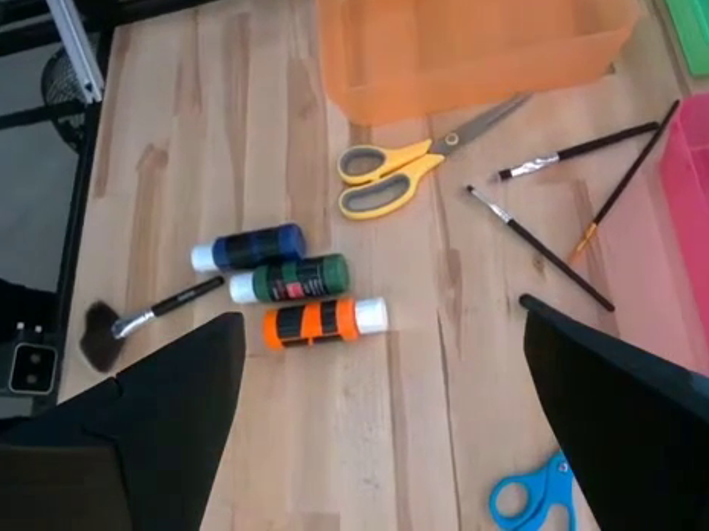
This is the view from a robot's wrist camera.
Operator: If the image were flipped vertically, which would be further left, the cylindrical orange bottle at x=346, y=318 or the blue scissors at x=546, y=484?
A) the cylindrical orange bottle B) the blue scissors
Robot: A
Operator: If the blue scissors at x=546, y=484 were knocked straight sideways toward the farther of the photo's left and right edges, which edge would it head for, left or right?
A) right B) left
Robot: B
